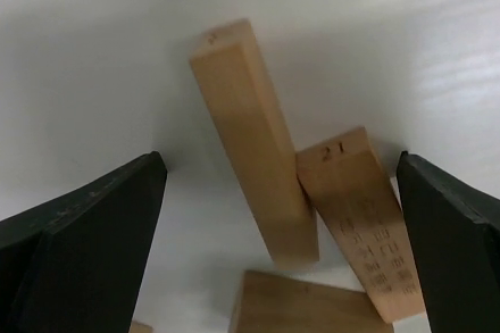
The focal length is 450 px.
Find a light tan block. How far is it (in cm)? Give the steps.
Location: (343, 177)
Endpoints: (338, 244), (401, 212)
Span in pixels = sqrt((401 - 338)^2 + (244 - 212)^2) = 71 px
Real span ≈ 2.3 cm
Distance = focal length * real span / span in pixels = 450 * 2.3 / 71 = 14.6 cm
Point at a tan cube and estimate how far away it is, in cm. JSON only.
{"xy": [296, 329], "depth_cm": 15.6}
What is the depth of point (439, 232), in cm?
10.7
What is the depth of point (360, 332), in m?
0.159
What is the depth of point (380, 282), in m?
0.154
